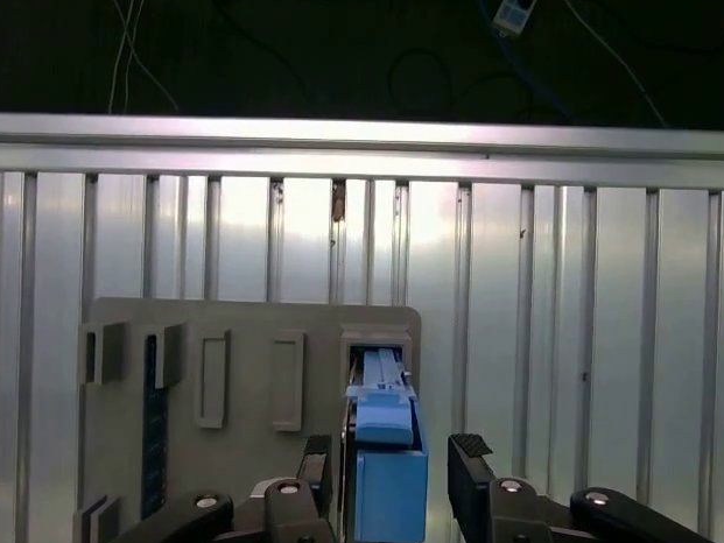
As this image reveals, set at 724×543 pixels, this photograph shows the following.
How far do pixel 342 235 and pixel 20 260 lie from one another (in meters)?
0.208

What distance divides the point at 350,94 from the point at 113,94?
0.581 metres

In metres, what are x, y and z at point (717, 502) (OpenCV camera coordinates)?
(0.226, 0.147, 0.289)

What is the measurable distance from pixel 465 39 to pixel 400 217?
98.9 cm

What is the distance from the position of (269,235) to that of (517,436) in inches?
8.04

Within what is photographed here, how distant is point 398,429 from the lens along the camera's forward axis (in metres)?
0.131

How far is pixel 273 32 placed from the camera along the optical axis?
1120 mm

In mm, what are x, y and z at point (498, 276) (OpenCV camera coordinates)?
(87, 3, 294)

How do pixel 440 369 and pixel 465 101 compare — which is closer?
pixel 440 369

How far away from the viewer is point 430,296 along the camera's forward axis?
294mm

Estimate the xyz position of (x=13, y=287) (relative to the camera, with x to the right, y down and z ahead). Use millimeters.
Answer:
(-225, 10, 296)

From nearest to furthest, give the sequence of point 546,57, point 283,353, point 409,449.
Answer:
1. point 409,449
2. point 283,353
3. point 546,57

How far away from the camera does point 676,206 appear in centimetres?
29.1

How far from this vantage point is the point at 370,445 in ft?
0.448

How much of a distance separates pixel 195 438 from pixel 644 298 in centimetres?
29.7

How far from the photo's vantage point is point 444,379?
0.960ft

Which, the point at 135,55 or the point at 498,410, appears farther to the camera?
the point at 135,55

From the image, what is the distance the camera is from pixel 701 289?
29.1 centimetres

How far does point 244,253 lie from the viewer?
295mm

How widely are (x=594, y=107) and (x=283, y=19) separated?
0.776 metres

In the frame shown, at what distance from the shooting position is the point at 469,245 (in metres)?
0.295

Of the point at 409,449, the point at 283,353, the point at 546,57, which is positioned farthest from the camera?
the point at 546,57

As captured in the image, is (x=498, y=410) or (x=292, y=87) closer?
(x=498, y=410)
